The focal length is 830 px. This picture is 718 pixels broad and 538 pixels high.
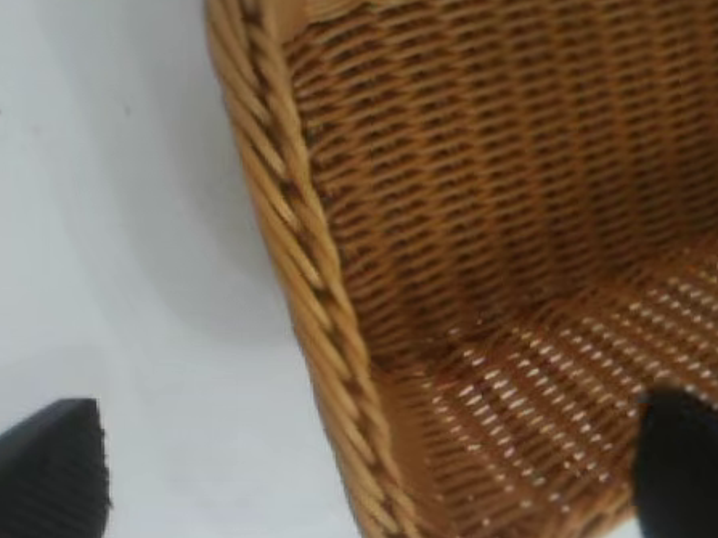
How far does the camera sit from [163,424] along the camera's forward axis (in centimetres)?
27.0

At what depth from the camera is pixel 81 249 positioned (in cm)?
25.2

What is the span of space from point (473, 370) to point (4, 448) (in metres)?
0.217

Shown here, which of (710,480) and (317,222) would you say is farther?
(317,222)

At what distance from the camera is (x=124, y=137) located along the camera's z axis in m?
0.253

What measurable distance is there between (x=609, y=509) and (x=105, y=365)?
15.8cm

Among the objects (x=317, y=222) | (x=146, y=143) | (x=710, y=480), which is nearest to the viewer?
(x=710, y=480)

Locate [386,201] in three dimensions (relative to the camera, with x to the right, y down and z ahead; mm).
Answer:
(10, -23, 288)

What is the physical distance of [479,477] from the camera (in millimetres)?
254

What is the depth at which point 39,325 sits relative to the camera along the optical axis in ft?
0.821

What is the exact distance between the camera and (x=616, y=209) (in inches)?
12.89

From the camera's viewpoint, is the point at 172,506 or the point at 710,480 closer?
the point at 710,480

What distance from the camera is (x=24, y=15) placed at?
0.238 meters

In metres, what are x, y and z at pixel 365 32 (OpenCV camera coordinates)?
(0.002, -0.078, 0.277)

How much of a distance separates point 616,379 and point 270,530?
0.132m

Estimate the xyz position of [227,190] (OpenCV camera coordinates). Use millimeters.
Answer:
(-42, -25, 268)

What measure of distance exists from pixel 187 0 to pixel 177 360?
0.368 feet

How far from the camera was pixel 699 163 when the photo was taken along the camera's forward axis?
340mm

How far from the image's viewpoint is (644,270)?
1.093 feet

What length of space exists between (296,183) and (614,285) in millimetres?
185

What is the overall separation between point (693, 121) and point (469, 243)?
112 mm

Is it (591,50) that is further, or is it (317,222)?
(591,50)

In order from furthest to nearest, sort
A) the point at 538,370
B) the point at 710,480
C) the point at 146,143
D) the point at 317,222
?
the point at 538,370, the point at 146,143, the point at 317,222, the point at 710,480
